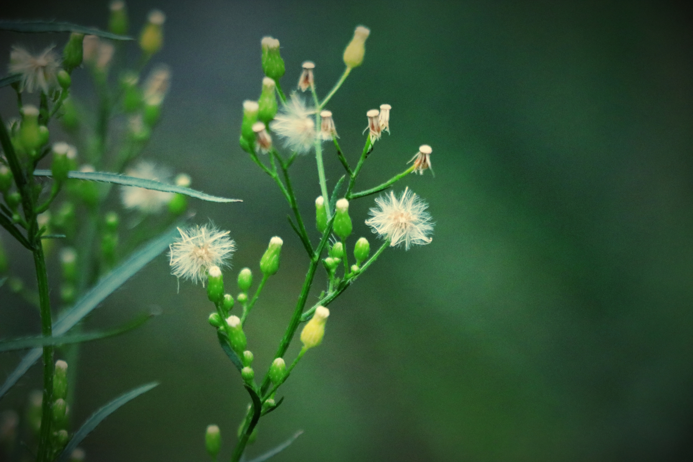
> depth from camera for the slender green leaf at (136, 182)
[centimeters] Reply in plain English.
Maybe 8.2 cm.
> Camera-to-green flower bud at (267, 101) range in centimeters? Reply in plain English.
The depth is 8.9 cm.
> What depth would a depth sensor at the camera report for the dandelion-like seed puff at (199, 252) in centimeters? Reply in plain English.
About 10.3 cm from the camera.
